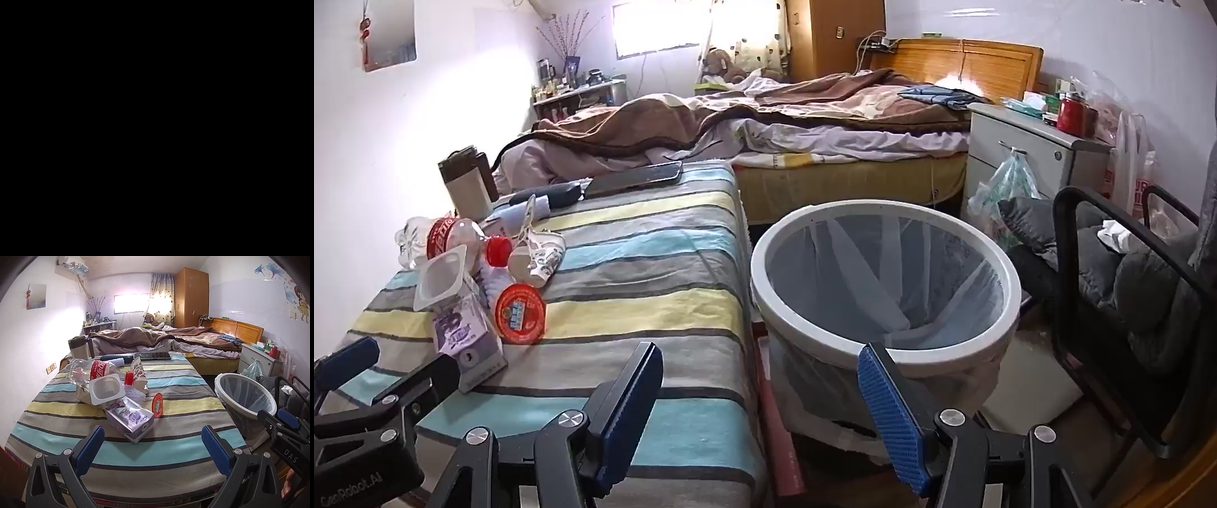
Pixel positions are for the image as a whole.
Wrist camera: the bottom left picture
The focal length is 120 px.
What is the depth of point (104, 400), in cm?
18.3
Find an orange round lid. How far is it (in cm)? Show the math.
Location: (158, 405)
Edges: (157, 393), (157, 418)
Apparent size = 418 − 393 = 25 px
Real size ≈ 4.6 cm
Depth = focal length × real size / apparent size = 120 × 4.6 / 25 = 22.1 cm
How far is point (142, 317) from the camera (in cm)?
246.3
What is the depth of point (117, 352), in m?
0.888
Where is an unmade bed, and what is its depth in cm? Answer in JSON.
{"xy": [174, 337], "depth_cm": 93.1}
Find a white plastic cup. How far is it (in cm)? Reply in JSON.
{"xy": [107, 389], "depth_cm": 21.1}
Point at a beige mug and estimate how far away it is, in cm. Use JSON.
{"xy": [79, 347], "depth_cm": 40.1}
